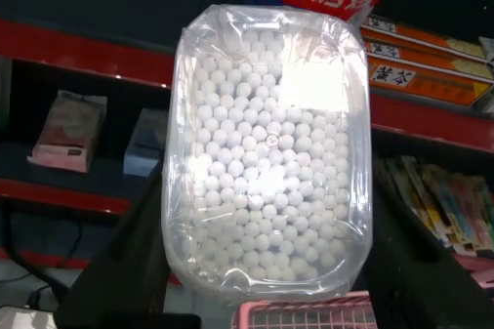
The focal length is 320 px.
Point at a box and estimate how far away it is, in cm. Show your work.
Position in the image: (452, 79)
Edges: (422, 95), (431, 54)
Apparent span = sqrt((431 - 422)^2 + (95 - 54)^2) = 42 px
True span: about 4.9 cm
Distance from the camera = focal length * true span / apparent span = 320 * 4.9 / 42 = 37.3 cm
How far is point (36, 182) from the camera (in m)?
0.698
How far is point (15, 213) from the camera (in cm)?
100.3
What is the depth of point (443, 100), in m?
0.409
